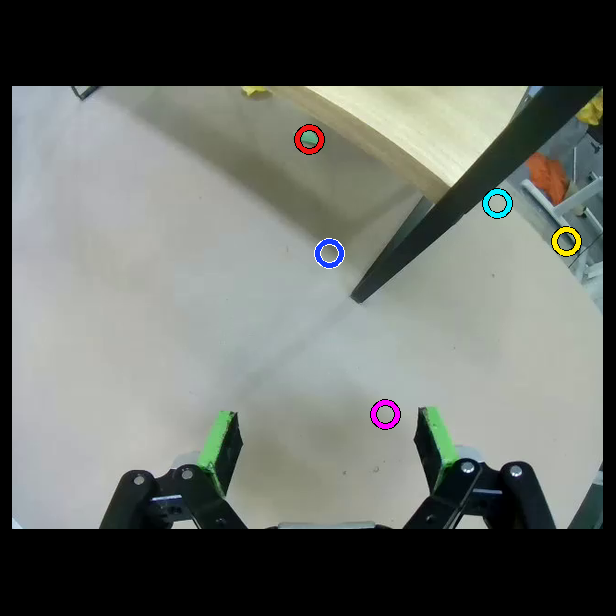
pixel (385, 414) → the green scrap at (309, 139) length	25.6cm
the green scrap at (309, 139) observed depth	28.5cm
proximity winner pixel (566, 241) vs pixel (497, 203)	pixel (497, 203)
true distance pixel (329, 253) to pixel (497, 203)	20.0cm
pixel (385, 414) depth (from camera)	25.4cm
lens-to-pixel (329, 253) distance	27.1cm
